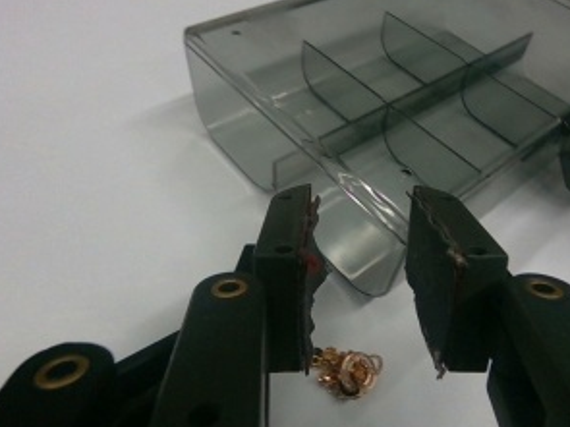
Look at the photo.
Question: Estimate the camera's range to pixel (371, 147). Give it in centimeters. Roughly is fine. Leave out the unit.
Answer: 19

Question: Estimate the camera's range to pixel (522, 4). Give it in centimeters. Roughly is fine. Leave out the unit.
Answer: 22

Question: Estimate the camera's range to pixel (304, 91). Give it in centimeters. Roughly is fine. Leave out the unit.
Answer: 22

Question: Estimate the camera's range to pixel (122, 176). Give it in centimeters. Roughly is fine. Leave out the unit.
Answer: 19

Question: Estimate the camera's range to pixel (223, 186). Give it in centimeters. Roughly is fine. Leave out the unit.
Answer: 18

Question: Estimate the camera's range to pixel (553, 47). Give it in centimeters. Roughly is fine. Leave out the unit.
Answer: 22

